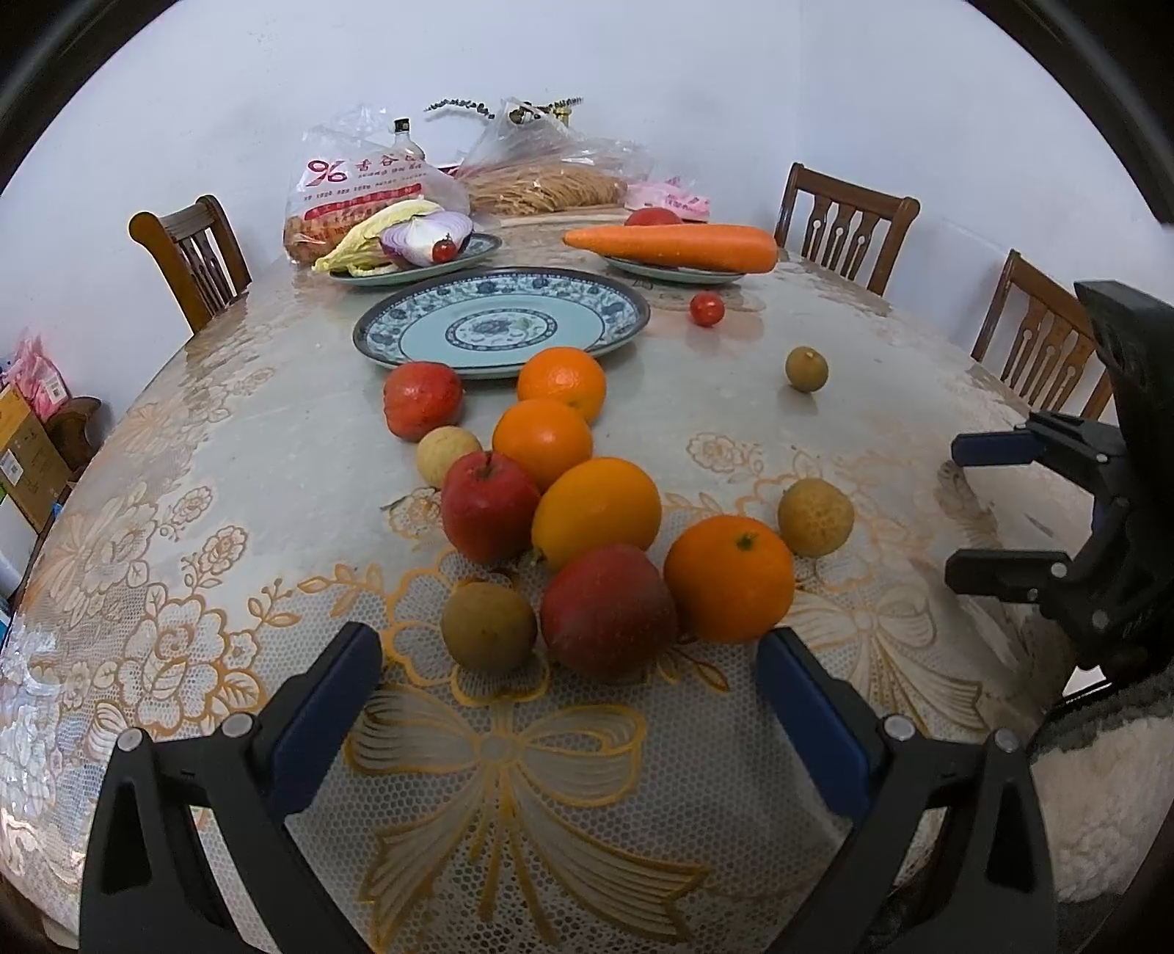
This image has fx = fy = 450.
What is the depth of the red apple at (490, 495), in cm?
12.8
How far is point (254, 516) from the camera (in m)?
0.150
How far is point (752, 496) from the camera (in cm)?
16.0
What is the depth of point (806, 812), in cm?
8.0
